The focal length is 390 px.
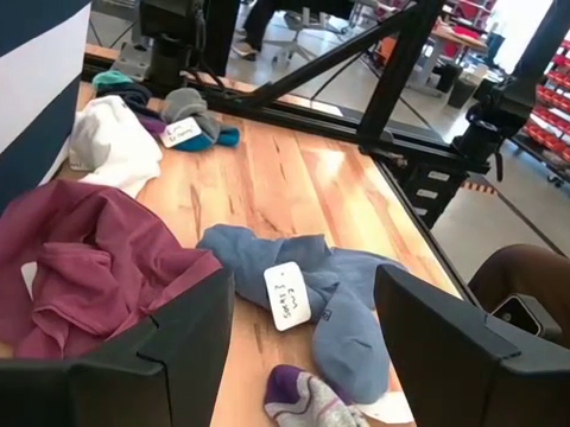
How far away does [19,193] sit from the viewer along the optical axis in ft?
0.929

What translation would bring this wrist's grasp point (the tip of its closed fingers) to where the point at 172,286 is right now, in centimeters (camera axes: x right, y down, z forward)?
(-8.5, 3.0, 15.4)

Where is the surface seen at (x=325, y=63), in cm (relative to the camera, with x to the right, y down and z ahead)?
(6.5, -24.0, 61.8)

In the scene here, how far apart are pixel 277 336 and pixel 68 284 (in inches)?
6.22

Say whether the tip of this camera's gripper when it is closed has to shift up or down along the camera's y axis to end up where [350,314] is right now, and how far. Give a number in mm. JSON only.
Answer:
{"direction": "down", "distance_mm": 58}

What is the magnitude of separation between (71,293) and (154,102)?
40.8cm

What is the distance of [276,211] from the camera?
454mm

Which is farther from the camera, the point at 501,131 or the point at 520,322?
the point at 501,131

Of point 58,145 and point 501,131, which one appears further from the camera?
point 501,131

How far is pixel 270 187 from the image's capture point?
0.493m

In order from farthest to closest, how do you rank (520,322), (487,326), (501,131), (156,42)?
1. (501,131)
2. (156,42)
3. (520,322)
4. (487,326)

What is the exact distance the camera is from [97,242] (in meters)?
0.278

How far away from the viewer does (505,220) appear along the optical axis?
2.573 metres

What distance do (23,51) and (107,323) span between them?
0.575ft

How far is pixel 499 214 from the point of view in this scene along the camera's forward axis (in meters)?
2.621

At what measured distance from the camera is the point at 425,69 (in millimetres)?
5187

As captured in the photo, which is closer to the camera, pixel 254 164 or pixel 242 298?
pixel 242 298

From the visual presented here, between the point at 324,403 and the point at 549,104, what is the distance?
448.8 cm

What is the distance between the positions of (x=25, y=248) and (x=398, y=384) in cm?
30.0

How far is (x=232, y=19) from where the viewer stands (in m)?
0.956

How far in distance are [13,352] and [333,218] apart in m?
0.349

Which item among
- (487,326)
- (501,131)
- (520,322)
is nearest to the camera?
(487,326)

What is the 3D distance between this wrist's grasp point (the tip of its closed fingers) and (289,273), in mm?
216

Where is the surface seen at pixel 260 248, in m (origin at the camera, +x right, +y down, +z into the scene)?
(-0.021, 0.030, 0.328)

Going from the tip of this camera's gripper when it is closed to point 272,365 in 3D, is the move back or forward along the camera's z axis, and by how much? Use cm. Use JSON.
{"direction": "forward", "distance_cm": 17.5}

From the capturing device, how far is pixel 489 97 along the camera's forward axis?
729 mm

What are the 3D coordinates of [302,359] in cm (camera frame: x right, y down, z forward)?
(1.3, 11.4, 29.7)
